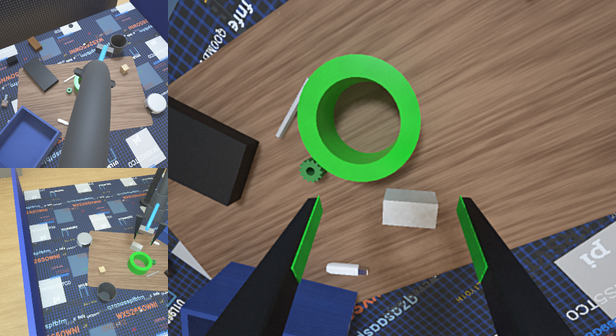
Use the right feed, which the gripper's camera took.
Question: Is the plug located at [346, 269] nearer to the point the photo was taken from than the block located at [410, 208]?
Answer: No

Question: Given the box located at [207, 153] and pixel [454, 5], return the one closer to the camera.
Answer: Pixel [454, 5]

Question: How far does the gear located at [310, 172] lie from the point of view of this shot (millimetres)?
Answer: ~257 mm

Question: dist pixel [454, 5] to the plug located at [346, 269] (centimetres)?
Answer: ~31.5 cm

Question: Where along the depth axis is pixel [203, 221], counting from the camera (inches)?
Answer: ~11.8 in

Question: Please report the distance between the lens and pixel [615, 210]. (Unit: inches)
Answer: ~9.9 in

